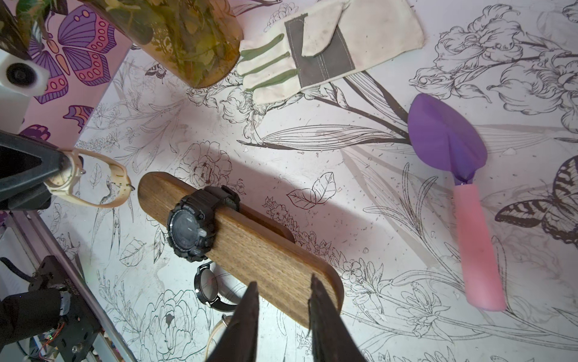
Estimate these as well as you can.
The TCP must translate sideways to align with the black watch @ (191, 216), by 0.089m to the left.
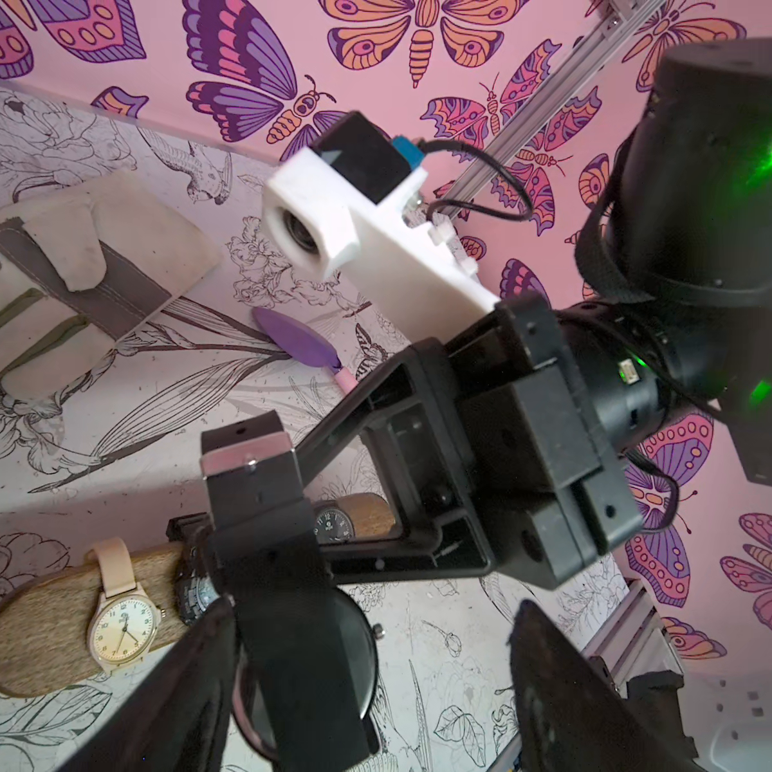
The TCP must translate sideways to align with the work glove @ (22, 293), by 0.275m to the left.
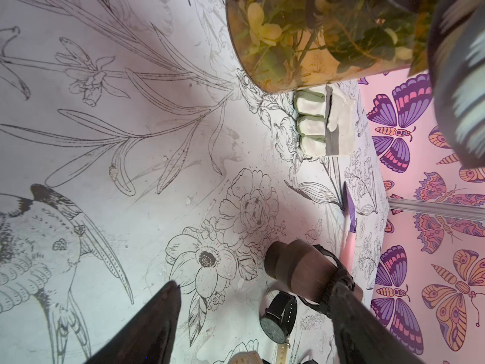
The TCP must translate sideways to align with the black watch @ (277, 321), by 0.027m to the right.
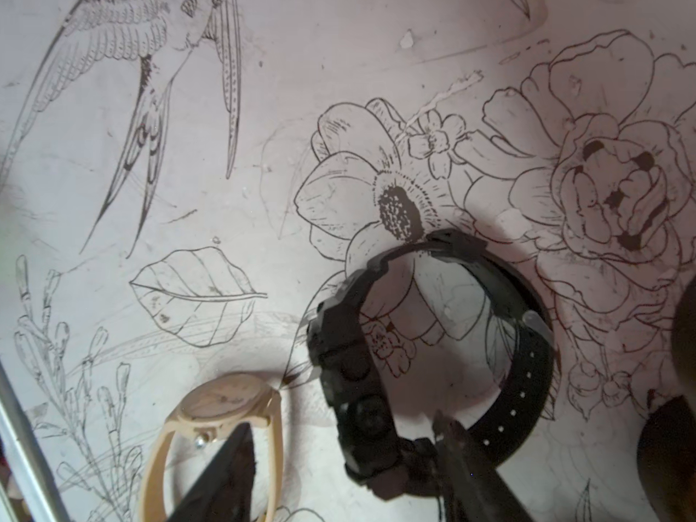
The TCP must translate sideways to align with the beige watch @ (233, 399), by 0.042m to the left.
